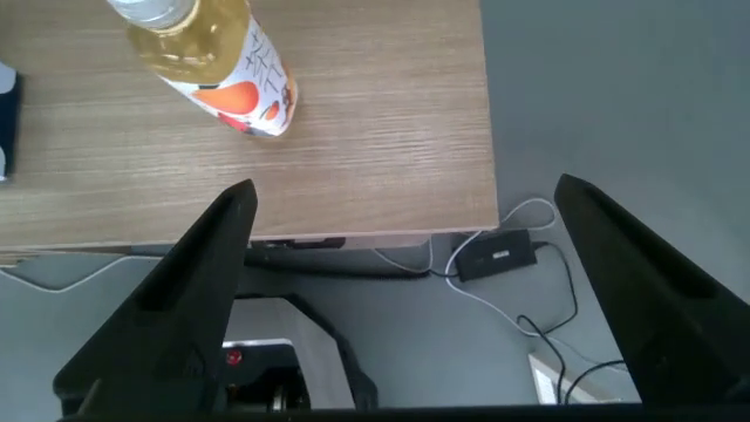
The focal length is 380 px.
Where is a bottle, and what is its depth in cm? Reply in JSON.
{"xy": [199, 40], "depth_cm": 20.6}
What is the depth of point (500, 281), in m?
1.04
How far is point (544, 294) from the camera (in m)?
1.03
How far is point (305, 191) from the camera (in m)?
0.34
